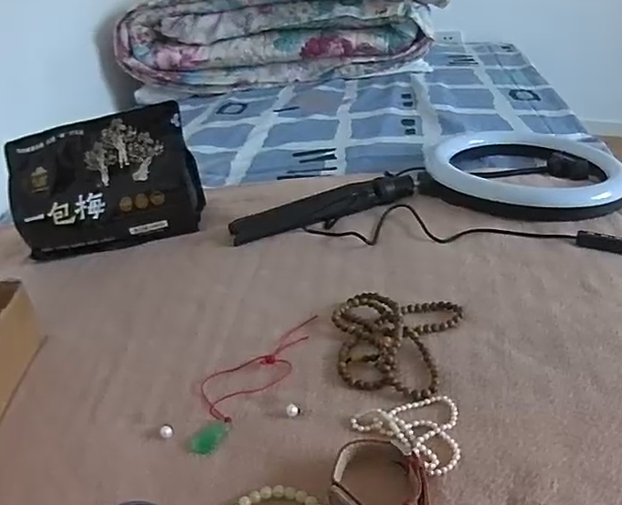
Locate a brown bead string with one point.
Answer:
(388, 339)

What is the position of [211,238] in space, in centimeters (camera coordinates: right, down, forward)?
(-11.2, -1.8, 62.5)

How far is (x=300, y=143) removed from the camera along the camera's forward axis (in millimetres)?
889

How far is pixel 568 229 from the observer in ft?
1.763

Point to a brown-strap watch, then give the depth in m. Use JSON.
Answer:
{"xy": [375, 490], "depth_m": 0.309}

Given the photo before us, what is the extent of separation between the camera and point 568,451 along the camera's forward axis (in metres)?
0.306

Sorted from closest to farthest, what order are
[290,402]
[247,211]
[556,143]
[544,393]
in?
[544,393]
[290,402]
[247,211]
[556,143]

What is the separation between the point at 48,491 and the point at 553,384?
1.223 ft

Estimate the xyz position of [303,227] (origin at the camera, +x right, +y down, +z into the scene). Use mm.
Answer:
(-8, -27, 611)

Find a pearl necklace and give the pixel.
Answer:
(416,427)

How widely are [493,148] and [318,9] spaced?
627 millimetres

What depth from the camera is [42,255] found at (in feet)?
2.154

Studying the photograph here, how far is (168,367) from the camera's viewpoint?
17.46 inches

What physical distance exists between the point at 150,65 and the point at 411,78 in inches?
23.29

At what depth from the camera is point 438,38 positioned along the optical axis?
157.1 centimetres

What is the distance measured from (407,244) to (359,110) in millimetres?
517

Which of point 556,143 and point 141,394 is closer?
point 141,394

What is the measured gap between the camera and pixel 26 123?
3.222 feet

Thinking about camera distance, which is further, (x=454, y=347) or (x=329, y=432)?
(x=454, y=347)

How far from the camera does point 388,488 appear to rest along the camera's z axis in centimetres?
31.0
